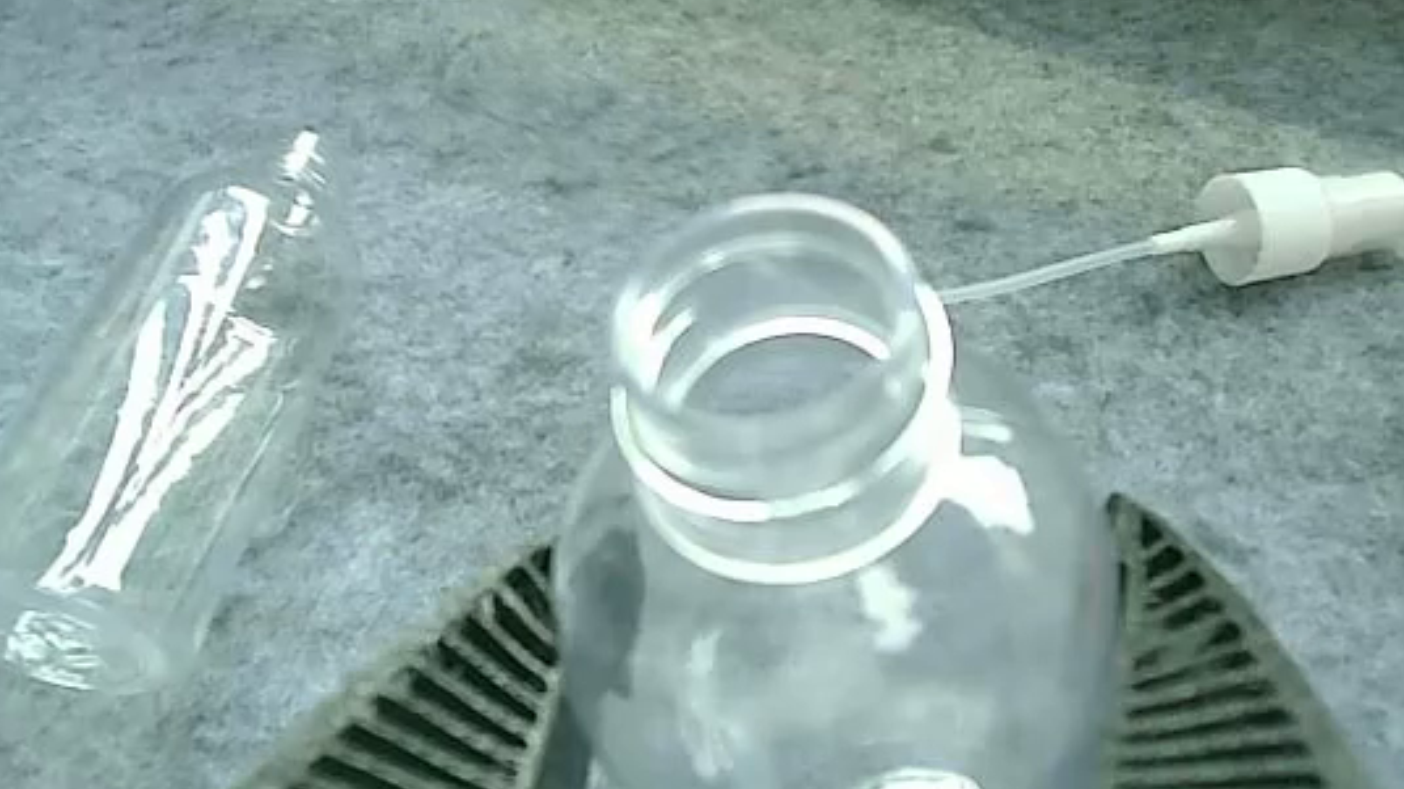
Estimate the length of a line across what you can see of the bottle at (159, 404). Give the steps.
Physical span ≈ 4.5 cm
Endpoints: (65, 343), (285, 486)
Span in pixels = √((285 − 65)² + (486 − 343)²) = 262 px
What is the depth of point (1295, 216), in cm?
23.5
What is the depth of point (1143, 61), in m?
0.301
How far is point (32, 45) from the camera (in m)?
0.320
